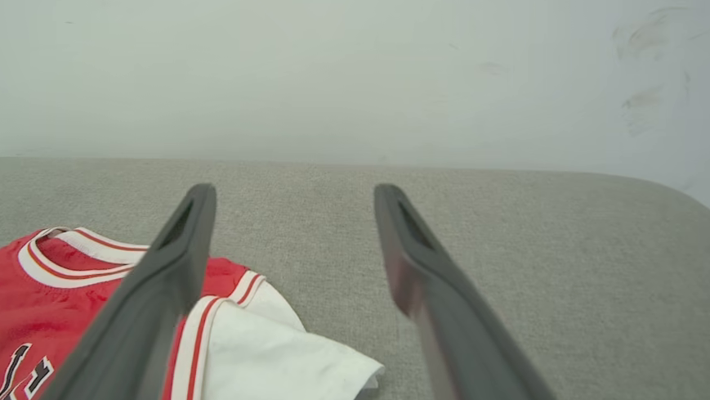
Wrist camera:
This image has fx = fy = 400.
<question>Measure how far the garment near (x=12, y=339) and the spot at (x=38, y=22) are from each other. (Unit: centimetres)</question>
<answer>~58.7 cm</answer>
<question>Please report the distance between the lens and the garment near (x=12, y=339). (Unit: centimetres)</question>
<answer>~23.8 cm</answer>
<question>Which lies at a shorter distance from the camera: the spot at (x=519, y=38) or the spot at (x=91, y=356)?</question>
<answer>the spot at (x=91, y=356)</answer>
<question>is the spot at (x=453, y=110) further away than 30 cm from cam</question>
<answer>yep</answer>
<question>How far away from the viewer does the spot at (x=326, y=200) sit in centimetres?</question>
<answer>~42.1 cm</answer>
<question>Relative to the camera, is the spot at (x=474, y=386) farther off than the spot at (x=192, y=150)?</question>
<answer>nope</answer>
<question>Depth to the spot at (x=38, y=22), please. (Unit: centimetres)</question>
<answer>~56.2 cm</answer>
